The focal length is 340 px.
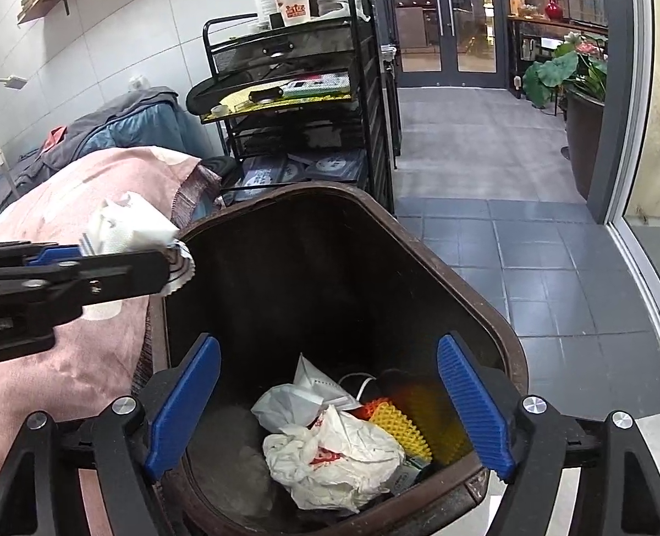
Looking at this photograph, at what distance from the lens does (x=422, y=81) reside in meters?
3.626

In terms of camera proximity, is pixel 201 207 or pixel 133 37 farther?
pixel 133 37

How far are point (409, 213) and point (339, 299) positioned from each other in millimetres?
1106

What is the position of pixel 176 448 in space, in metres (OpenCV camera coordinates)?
(-0.040, 0.048, 0.074)

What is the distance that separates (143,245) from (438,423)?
1.019 ft

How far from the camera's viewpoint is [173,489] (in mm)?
133

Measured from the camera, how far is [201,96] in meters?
0.595

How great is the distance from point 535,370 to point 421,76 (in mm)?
3885

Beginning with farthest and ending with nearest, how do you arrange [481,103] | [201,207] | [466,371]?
[481,103] → [201,207] → [466,371]

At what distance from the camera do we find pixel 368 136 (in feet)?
2.334

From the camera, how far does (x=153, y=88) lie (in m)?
1.071

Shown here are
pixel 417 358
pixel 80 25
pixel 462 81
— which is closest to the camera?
pixel 417 358

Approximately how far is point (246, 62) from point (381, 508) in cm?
80.1

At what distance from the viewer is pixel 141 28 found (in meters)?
1.009

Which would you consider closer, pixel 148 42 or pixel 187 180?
pixel 187 180

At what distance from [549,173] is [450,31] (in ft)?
8.461

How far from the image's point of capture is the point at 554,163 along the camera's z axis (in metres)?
1.818

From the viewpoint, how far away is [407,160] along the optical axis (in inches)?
82.10

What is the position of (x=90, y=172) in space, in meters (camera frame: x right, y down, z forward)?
(-0.311, -0.119, 0.347)

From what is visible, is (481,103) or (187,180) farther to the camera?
(481,103)

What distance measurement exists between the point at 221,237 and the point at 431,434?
31.0cm

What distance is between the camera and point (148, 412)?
73 mm

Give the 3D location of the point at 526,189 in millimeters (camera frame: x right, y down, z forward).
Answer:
(1095, -422, 1624)
